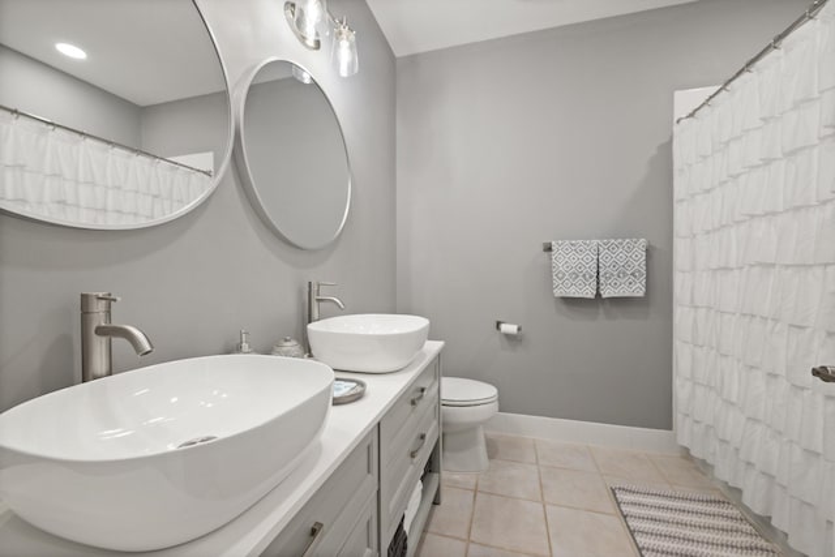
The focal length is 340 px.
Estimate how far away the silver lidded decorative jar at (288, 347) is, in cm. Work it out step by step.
Edge pixels: (272, 349), (305, 353)
True size ≈ 10.0 cm
Size in the image = sqrt((305 - 272)^2 + (353 - 349)^2) = 33 px
Depth = focal length * true size / size in the image = 340 * 10.0 / 33 = 103.0 cm
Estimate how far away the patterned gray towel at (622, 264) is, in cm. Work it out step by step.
Edge pixels: (622, 238), (622, 298)
True size ≈ 34.3 cm
Size in the image = 298 - 238 = 60 px
Depth = focal length * true size / size in the image = 340 * 34.3 / 60 = 194.4 cm
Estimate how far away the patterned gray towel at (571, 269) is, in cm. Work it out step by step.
Edge pixels: (574, 240), (574, 298)
True size ≈ 35.0 cm
Size in the image = 298 - 240 = 58 px
Depth = focal length * true size / size in the image = 340 * 35.0 / 58 = 205.2 cm
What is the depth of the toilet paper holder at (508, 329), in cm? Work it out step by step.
Edge pixels: (495, 326), (521, 332)
True size ≈ 16.9 cm
Size in the image = sqrt((521 - 495)^2 + (332 - 326)^2) = 27 px
Depth = focal length * true size / size in the image = 340 * 16.9 / 27 = 212.8 cm
